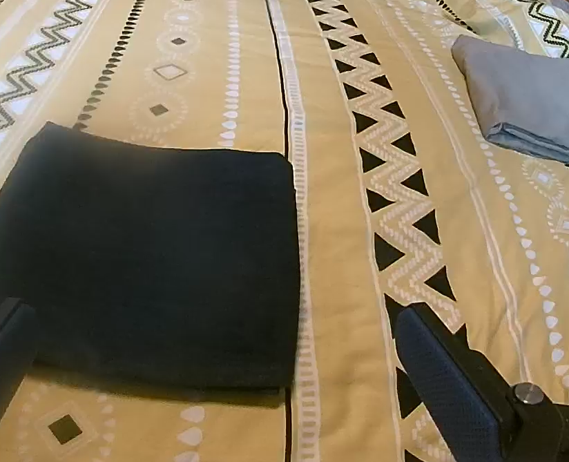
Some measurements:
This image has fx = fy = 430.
| pixel (145, 25) depth (from camera) | 25.2in |
| pixel (386, 43) depth (from camera) | 28.5in |
| pixel (186, 23) depth (from camera) | 26.2in |
